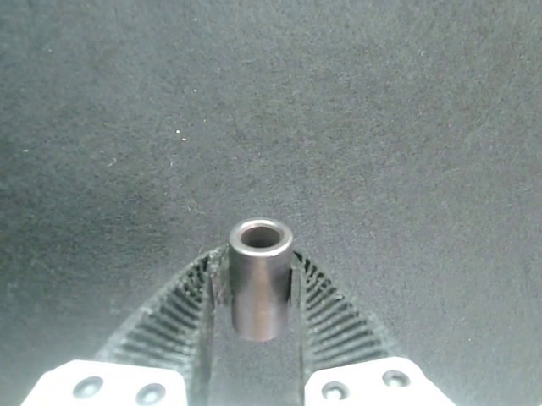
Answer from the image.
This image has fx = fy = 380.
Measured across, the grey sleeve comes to 2 centimetres.
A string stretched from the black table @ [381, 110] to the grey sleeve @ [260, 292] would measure 14 centimetres.
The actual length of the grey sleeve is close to 4 centimetres.
